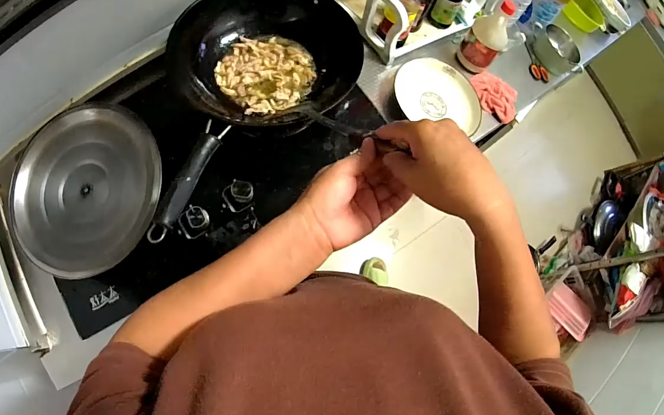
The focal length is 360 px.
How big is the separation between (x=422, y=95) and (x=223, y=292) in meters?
0.623

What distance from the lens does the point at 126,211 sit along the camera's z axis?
1.743ft

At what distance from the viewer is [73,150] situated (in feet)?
1.724

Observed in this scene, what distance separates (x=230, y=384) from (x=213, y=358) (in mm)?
29

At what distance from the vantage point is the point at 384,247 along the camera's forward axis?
151.2cm

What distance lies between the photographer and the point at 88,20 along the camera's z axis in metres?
0.470

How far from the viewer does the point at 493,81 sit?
0.794m

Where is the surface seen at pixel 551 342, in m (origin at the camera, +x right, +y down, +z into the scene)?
(0.233, 0.127, 0.303)

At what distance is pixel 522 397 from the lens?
206mm

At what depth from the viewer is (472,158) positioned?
0.913 ft

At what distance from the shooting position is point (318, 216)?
1.086 ft

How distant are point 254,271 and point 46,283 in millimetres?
542

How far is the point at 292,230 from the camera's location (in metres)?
0.329

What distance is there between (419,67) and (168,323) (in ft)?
2.307

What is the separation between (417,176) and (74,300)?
2.109ft

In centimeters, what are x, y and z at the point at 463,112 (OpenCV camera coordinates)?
(29.5, -20.7, 74.1)

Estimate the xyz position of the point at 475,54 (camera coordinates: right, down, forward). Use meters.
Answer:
(0.343, -0.347, 0.734)

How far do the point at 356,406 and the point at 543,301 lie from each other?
0.220m
